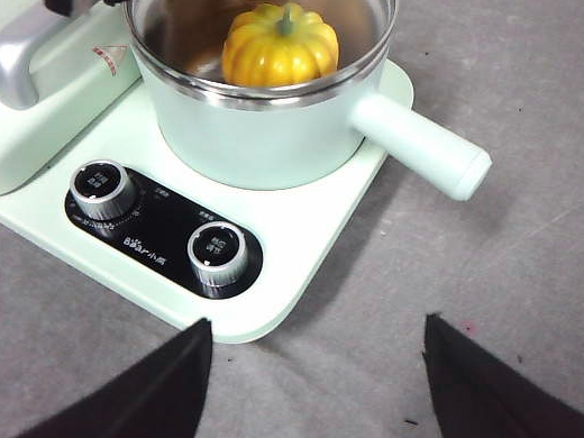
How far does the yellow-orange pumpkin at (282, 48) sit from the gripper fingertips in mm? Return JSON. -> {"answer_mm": 250}
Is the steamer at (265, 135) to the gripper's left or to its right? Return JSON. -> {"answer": "left"}
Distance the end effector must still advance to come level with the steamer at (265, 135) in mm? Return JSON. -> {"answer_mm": 176}
